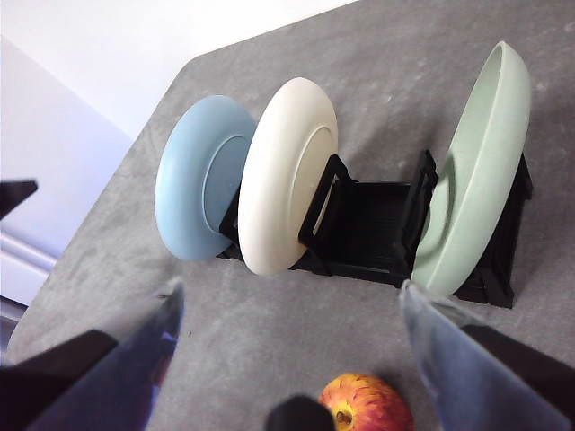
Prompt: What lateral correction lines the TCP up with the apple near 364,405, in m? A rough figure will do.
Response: For the apple near 364,405: 0.05 m right.

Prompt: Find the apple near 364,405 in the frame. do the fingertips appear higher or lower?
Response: The fingertips are higher in the frame.

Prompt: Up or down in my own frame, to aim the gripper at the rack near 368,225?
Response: You'd move down.

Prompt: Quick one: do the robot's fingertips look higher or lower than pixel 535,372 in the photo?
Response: The robot's fingertips are higher in the photo.

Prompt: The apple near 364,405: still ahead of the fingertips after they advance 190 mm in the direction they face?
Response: no

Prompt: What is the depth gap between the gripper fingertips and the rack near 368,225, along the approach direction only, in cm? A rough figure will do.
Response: Estimated 29 cm.

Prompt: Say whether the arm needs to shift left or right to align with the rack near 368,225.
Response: Confirmed: right.

